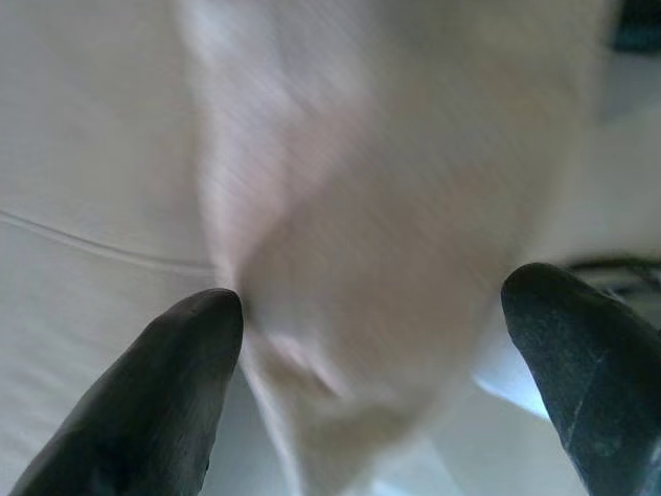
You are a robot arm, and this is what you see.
1. Let me know the depth of the spot at pixel (585, 322). In centimetres, please. A rough figure will do. Digits only.
7
2. From where the camera sits, does the spot at pixel (82, 239) lie nearer than the spot at pixel (258, 292)? True or false?
False
3. From this vantage point, how far off is the spot at pixel (71, 342), in centimetres? A rough figure will do. Digits only.
26
4. How far back from the lens is the spot at pixel (28, 414), in centimetres? A rough figure will do. Digits only.
27
5. The spot at pixel (50, 356) is how far from the camera, in centimetres? A rough figure will do. Digits only.
26
6. How far do you reckon the spot at pixel (82, 239) is from the spot at pixel (645, 478), in centimetres? A rough figure will do. Digits only.
26
7. Find the distance between the spot at pixel (645, 478) and the camera. In centimetres, please. A rough figure will do. Digits only.
6
